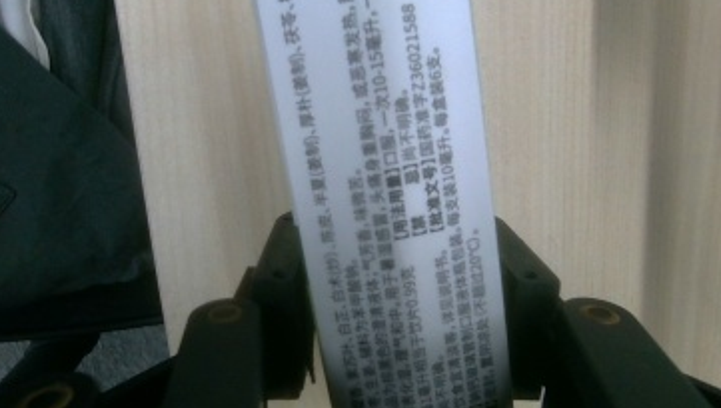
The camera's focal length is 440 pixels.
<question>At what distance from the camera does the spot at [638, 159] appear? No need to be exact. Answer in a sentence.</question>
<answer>The distance from the camera to the spot at [638, 159] is 17 centimetres.</answer>
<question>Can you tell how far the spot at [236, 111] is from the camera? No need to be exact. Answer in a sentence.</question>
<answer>Relative to the camera, the spot at [236, 111] sits at a depth of 15 centimetres.</answer>
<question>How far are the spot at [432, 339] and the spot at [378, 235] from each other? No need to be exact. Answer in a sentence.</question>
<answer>The distance from the spot at [432, 339] to the spot at [378, 235] is 2 centimetres.</answer>
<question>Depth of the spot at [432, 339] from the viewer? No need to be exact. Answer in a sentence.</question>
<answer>The range from the camera to the spot at [432, 339] is 7 centimetres.</answer>
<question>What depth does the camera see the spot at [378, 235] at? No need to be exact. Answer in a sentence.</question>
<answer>The camera's distance to the spot at [378, 235] comes out to 7 centimetres.</answer>
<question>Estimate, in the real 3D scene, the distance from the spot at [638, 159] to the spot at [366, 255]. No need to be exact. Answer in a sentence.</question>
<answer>The real-world distance between the spot at [638, 159] and the spot at [366, 255] is approximately 15 centimetres.</answer>
